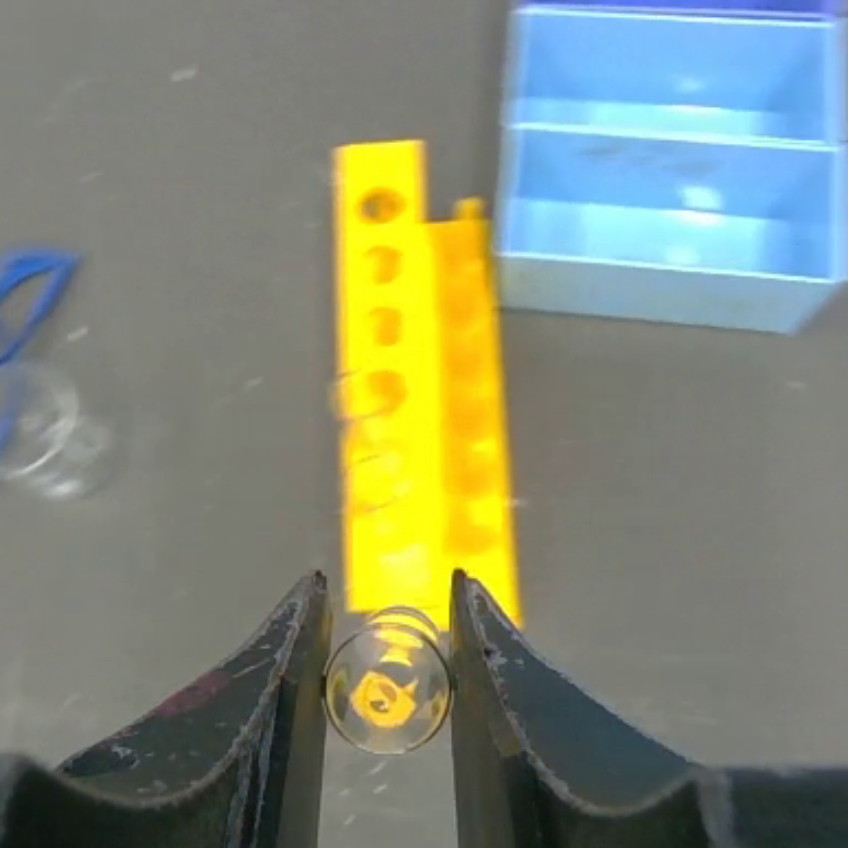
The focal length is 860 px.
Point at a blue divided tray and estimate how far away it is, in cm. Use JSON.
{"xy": [713, 233], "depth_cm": 49.5}
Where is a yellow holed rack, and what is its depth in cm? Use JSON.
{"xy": [421, 406], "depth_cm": 38.9}
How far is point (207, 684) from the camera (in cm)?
9.4
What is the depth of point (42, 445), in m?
0.49
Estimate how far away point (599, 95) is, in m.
0.52
